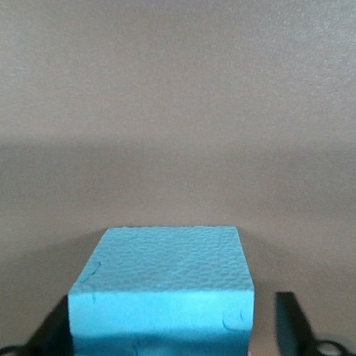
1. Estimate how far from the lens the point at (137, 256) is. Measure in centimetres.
14.5 cm.
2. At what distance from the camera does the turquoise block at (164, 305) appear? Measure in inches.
4.6 in.
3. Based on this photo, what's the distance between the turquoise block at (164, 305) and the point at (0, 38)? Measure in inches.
Approximately 5.2 in.
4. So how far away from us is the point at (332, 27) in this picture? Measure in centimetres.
Maybe 15.6 cm.
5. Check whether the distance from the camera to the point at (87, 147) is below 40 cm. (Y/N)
Y
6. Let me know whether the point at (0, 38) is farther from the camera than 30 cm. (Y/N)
N
